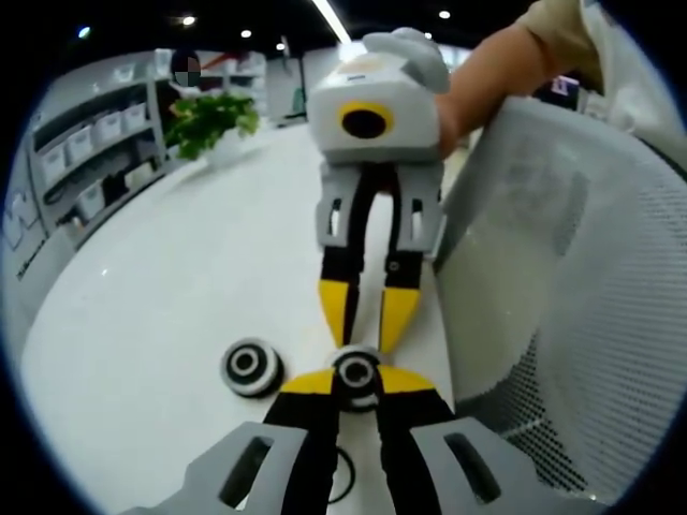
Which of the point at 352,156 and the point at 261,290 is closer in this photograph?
the point at 352,156

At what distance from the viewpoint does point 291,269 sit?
224 mm

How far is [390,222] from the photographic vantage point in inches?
11.07

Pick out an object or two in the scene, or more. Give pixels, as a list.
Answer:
- loose thin rubber ring [341, 472]

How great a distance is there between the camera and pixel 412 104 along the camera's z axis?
8.8cm

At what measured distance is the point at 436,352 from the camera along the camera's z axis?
5.82 inches

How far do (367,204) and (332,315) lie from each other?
82 mm

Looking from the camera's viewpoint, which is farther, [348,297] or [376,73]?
[348,297]

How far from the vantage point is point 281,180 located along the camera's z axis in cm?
44.0

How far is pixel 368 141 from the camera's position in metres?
0.114

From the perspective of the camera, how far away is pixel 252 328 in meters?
0.171

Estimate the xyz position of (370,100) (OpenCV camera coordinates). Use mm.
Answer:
(9, -76, 87)

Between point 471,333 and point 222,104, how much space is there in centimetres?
84.5

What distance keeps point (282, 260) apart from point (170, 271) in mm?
171

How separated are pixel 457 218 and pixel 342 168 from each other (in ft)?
0.498

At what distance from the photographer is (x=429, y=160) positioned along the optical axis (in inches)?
5.07

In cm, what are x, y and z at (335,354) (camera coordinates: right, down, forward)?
(-1.0, 5.7, 13.4)

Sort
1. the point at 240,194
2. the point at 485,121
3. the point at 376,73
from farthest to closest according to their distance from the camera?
the point at 240,194, the point at 485,121, the point at 376,73
